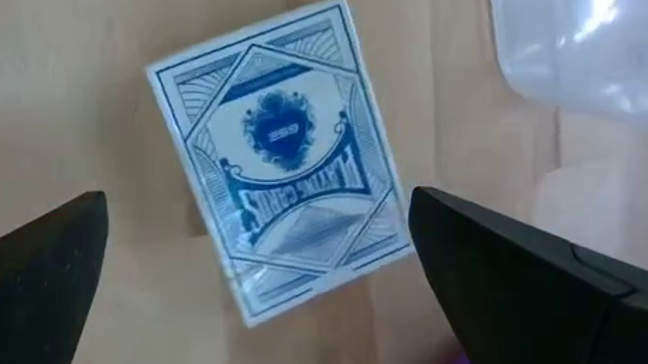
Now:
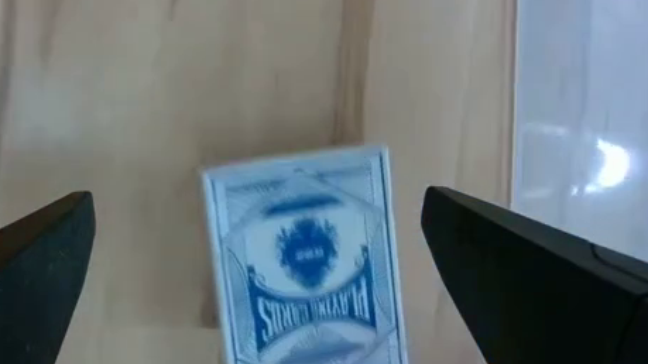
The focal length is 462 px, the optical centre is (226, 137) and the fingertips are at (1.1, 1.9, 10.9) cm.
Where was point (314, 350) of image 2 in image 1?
[310, 231]
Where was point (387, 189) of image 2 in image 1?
[354, 42]
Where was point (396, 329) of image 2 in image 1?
[393, 191]
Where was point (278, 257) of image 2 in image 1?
[251, 143]
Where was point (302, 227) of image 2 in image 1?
[270, 105]
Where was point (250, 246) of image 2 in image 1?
[217, 137]
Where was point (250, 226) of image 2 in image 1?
[212, 116]
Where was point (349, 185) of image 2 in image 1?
[311, 48]
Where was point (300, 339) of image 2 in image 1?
[293, 223]
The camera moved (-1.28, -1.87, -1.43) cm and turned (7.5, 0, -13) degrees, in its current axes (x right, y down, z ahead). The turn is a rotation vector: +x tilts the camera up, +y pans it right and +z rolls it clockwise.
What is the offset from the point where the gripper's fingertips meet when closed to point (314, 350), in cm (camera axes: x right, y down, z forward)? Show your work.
Match in image 1: (310, 231)
Lens distortion: small
Corrected for the turn = (310, 231) rotated by (-7.5, 0, 13) degrees = (282, 313)
Parallax in y = 313 - 350 = -37 px
Pixels from centre = 313 - 137 = 176 px
Depth = (focal length * move down - pixels from centre * move ahead) / parallax = (462 * (-1.87) - 176 * (-1.43)) / (-37) = (-863.94 - (-251.68)) / (-37) = -612.26 / (-37) = 16.5 cm
Right of the camera = (x - centre x) * depth / focal length = (314 - 226) * 16.5 / 462 = 3.1 cm
Down from the camera = (y - centre y) * depth / focal length = (350 - 137) * 16.5 / 462 = 7.6 cm
Offset = (right, down, depth) - fingertips = (3.1, 7.6, 16.5) - (1.1, 1.9, 10.9) = (2.0, 5.7, 5.6) cm
Between the fingers? no
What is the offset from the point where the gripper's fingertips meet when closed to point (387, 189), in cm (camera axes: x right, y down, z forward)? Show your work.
Match in image 1: (354, 42)
Lens distortion: small
Corrected for the turn = (354, 42) rotated by (-7.5, 0, 13) degrees = (363, 134)
Parallax in y = 134 - 189 = -55 px
Pixels from centre = 134 - 137 = -3 px
Depth = (focal length * move down - pixels from centre * move ahead) / parallax = (462 * (-1.87) - (-3) * (-1.43)) / (-55) = (-863.94 - 4.29) / (-55) = -868.23 / (-55) = 15.8 cm
Right of the camera = (x - centre x) * depth / focal length = (387 - 226) * 15.8 / 462 = 5.5 cm
Down from the camera = (y - centre y) * depth / focal length = (189 - 137) * 15.8 / 462 = 1.8 cm
Offset = (right, down, depth) - fingertips = (5.5, 1.8, 15.8) - (1.1, 1.9, 10.9) = (4.4, -0.1, 4.9) cm
Between the fingers? no
